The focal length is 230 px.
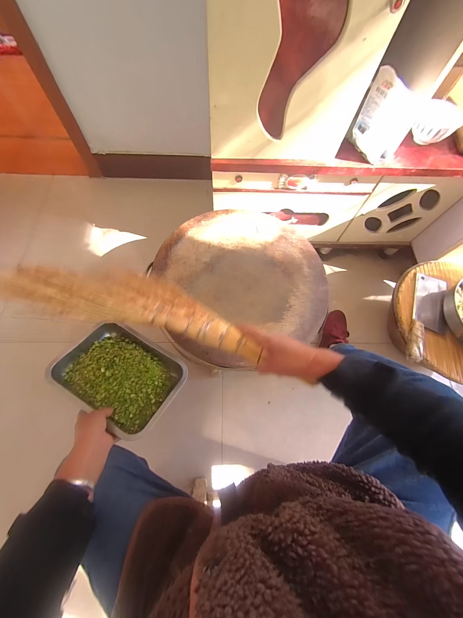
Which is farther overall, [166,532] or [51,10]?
[51,10]

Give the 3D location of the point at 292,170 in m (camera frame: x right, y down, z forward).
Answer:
(0.162, -0.364, 0.616)

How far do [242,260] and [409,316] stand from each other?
0.527 metres

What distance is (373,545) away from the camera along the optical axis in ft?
0.549

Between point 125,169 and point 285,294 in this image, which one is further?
point 125,169

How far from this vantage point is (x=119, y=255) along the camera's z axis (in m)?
1.018

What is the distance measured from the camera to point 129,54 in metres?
0.802

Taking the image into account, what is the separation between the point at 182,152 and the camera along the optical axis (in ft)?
3.542

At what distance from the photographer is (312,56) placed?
425 millimetres

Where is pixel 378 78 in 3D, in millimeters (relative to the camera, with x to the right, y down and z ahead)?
(320, -503, 510)

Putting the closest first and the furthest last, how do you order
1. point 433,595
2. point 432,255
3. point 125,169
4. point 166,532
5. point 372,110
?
point 433,595, point 166,532, point 372,110, point 432,255, point 125,169

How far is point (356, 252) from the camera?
3.215ft

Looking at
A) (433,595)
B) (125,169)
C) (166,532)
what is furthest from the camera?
(125,169)

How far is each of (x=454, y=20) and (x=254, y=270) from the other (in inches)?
22.91

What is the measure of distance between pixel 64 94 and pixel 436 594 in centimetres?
134.6

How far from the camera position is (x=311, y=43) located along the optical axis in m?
0.411

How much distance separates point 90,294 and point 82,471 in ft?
0.843

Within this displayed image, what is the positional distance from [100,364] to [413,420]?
55.0 cm

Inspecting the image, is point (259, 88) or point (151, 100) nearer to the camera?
point (259, 88)

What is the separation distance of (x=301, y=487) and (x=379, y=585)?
195 millimetres

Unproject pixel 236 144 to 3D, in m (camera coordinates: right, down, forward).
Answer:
(0.012, -0.389, 0.552)

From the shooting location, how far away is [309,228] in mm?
831

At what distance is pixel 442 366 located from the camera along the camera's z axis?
2.151 ft
